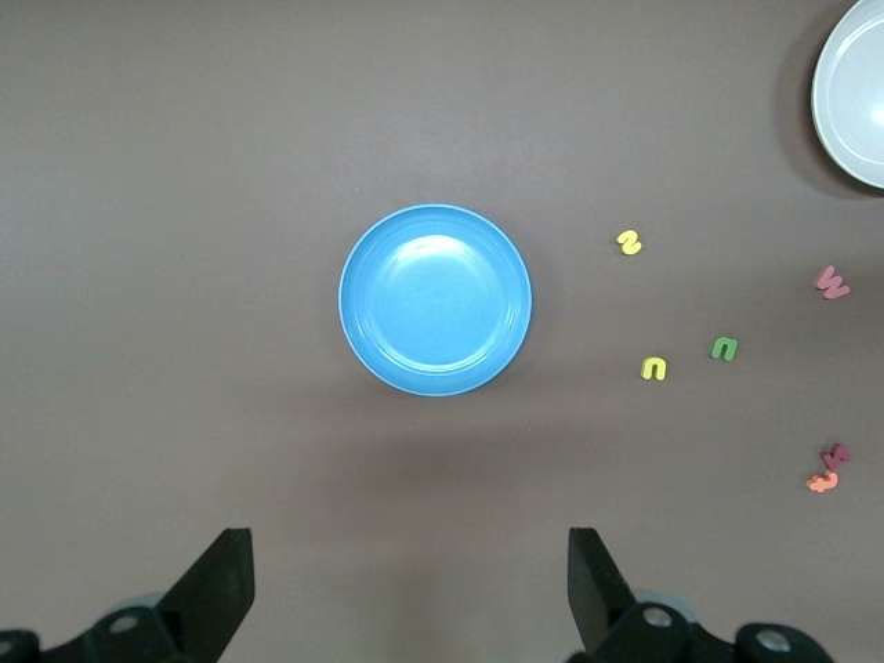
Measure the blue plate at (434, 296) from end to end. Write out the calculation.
True size ≈ 19.7 cm
Opposite edges: (339, 300), (531, 300)
Size in pixels = 531 − 339 = 192 px
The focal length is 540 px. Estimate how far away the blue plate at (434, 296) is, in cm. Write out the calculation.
Distance = focal length × true size / size in pixels = 540 × 19.7 / 192 = 55.4 cm
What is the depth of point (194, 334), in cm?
58.3
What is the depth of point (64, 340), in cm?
58.6
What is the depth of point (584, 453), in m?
0.597
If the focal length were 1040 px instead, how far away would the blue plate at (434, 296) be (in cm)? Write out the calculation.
Distance = focal length × true size / size in pixels = 1040 × 19.7 / 192 = 106.7 cm
